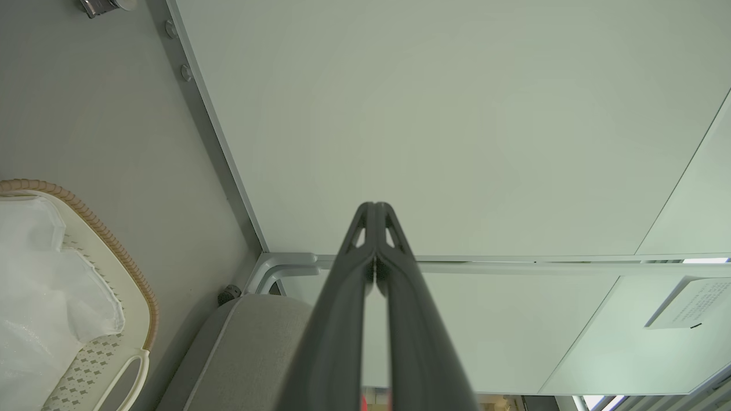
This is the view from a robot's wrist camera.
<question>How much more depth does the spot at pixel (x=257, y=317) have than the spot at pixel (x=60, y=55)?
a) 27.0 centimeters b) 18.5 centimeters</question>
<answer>a)</answer>
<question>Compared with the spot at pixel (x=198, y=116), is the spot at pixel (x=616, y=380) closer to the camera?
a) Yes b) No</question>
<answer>b)</answer>
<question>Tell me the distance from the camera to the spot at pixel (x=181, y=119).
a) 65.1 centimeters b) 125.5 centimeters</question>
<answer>a)</answer>
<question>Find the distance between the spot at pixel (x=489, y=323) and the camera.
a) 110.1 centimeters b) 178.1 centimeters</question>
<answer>a)</answer>
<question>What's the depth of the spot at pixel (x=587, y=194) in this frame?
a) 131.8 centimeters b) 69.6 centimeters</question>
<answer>b)</answer>
